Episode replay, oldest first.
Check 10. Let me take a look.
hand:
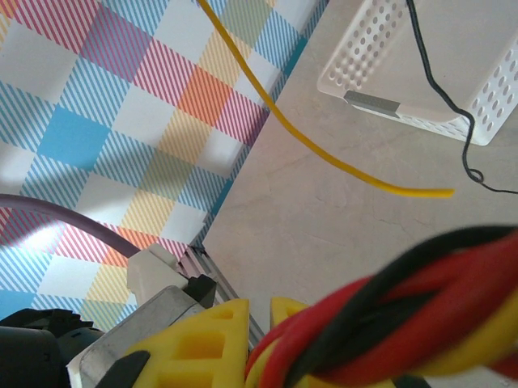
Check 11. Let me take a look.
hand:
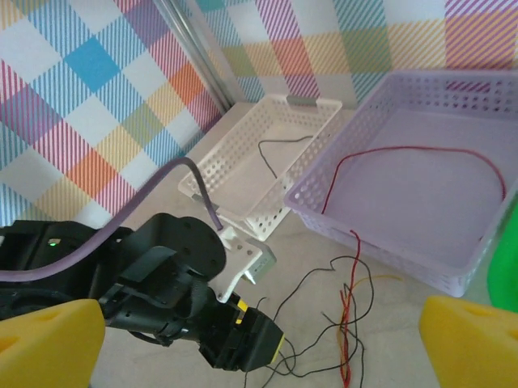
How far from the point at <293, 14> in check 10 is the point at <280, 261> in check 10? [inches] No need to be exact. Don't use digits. twenty inches
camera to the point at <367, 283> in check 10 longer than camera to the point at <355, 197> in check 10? no
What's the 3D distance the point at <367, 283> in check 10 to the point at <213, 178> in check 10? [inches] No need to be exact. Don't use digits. twenty-six inches
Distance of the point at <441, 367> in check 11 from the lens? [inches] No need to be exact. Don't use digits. three inches
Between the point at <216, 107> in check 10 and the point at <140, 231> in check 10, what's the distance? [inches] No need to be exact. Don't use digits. twelve inches
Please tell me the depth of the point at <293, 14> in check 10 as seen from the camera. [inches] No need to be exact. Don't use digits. twenty-six inches
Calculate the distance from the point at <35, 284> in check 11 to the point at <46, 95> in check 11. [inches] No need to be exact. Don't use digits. twenty-three inches
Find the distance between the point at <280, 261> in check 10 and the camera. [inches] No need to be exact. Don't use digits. nineteen inches
